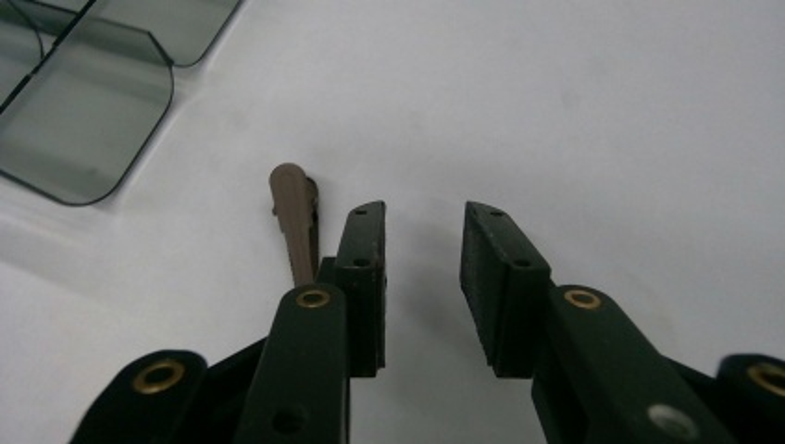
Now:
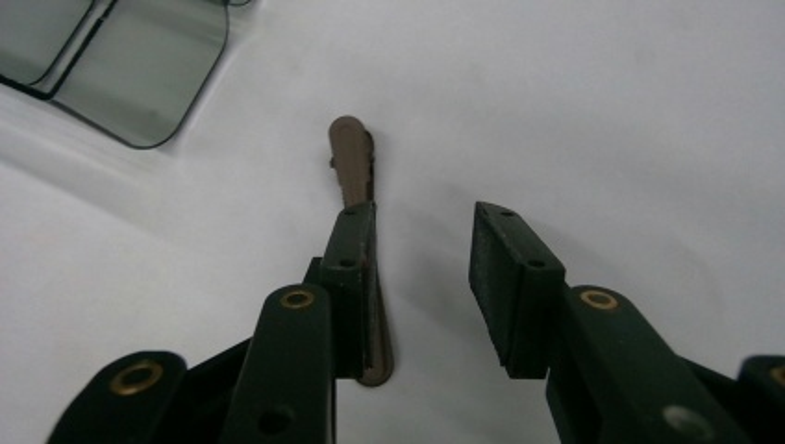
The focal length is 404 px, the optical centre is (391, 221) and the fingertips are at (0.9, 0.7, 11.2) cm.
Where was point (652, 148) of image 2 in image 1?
[587, 181]
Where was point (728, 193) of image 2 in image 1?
[662, 219]
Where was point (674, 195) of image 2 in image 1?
[613, 224]
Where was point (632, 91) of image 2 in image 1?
[563, 129]
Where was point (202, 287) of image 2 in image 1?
[136, 350]
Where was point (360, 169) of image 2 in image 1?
[302, 214]
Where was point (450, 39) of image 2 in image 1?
[390, 90]
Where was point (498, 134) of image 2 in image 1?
[441, 174]
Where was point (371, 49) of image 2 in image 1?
[313, 102]
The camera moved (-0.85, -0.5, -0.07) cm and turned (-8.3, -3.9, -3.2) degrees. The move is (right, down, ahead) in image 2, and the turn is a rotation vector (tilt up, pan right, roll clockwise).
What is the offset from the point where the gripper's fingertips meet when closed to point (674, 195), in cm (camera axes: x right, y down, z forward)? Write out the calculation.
Match in image 1: (613, 224)
Lens distortion: small, but the parallax is too slight for a reliable depth
Depth by eye ≈ 12.4 cm
Right of the camera = (x - centre x) · depth / focal length = (674 - 391) · 12.4 / 404 = 8.7 cm
Down from the camera = (y - centre y) · depth / focal length = (195 - 221) · 12.4 / 404 = -0.8 cm
From the fingertips = (right, down, depth) - fingertips = (8.7, -0.8, 12.4) - (0.9, 0.7, 11.2) = (7.8, -1.5, 1.2) cm
If I closed now, would that point be between the fingertips? no
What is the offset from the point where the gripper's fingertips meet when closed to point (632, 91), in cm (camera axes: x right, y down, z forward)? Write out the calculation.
Match in image 1: (563, 129)
Lens distortion: small, but the parallax is too slight for a reliable depth
Depth by eye ≈ 13.2 cm
Right of the camera = (x - centre x) · depth / focal length = (632 - 391) · 13.2 / 404 = 7.9 cm
Down from the camera = (y - centre y) · depth / focal length = (91 - 221) · 13.2 / 404 = -4.2 cm
From the fingertips = (right, down, depth) - fingertips = (7.9, -4.2, 13.2) - (0.9, 0.7, 11.2) = (7.0, -4.9, 2.0) cm
If I closed now, would that point be between the fingertips? no
